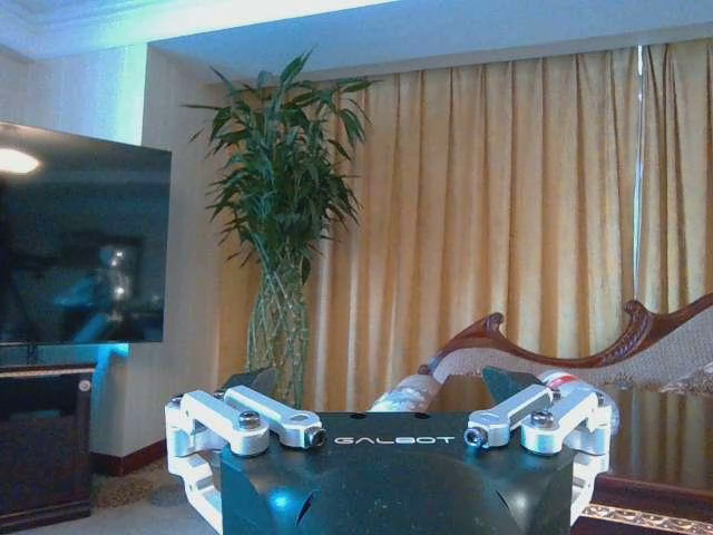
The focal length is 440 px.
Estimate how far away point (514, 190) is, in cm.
248.8
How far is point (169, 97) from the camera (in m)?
2.492
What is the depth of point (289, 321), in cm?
216.4
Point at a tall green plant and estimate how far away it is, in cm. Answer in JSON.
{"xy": [281, 194], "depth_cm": 204.2}
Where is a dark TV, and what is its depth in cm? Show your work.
Position in the image: (82, 217)
Endpoints: (85, 137), (85, 342)
Size in the image = 342 - 137 = 205 px
Physical size: about 92.6 cm
Depth = focal length * physical size / size in the image = 440 * 92.6 / 205 = 198.8 cm
